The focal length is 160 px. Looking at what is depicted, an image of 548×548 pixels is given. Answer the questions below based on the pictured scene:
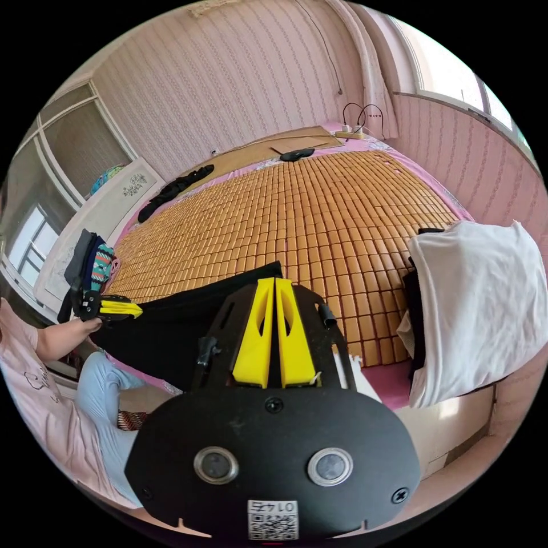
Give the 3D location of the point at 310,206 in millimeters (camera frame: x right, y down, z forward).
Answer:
(106, -210, 433)

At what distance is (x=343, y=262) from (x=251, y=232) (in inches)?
10.57

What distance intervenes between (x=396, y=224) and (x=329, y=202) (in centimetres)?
19.4

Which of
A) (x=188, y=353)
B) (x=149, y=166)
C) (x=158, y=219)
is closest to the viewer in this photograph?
(x=188, y=353)

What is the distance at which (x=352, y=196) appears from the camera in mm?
403

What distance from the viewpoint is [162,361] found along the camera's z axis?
297 mm

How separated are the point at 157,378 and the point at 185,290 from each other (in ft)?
0.81

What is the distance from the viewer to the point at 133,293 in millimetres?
503

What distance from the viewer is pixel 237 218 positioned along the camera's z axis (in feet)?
1.67

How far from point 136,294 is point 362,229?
0.80 metres

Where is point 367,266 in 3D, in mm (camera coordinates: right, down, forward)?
(183, -23, 281)

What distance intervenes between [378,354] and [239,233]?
44.9 cm

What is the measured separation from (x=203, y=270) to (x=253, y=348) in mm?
399

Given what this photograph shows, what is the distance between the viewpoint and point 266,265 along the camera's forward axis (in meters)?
0.34

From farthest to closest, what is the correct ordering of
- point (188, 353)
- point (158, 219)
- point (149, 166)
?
point (149, 166), point (158, 219), point (188, 353)

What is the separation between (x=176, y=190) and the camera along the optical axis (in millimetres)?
982

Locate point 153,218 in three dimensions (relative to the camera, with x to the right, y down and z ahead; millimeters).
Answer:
(-880, -433, 912)

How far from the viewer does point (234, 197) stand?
609mm

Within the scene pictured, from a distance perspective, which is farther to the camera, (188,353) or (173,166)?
(173,166)

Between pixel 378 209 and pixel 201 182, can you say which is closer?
pixel 378 209

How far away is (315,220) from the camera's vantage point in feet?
1.28

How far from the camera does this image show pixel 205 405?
4.1 cm

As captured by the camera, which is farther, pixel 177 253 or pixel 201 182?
pixel 201 182
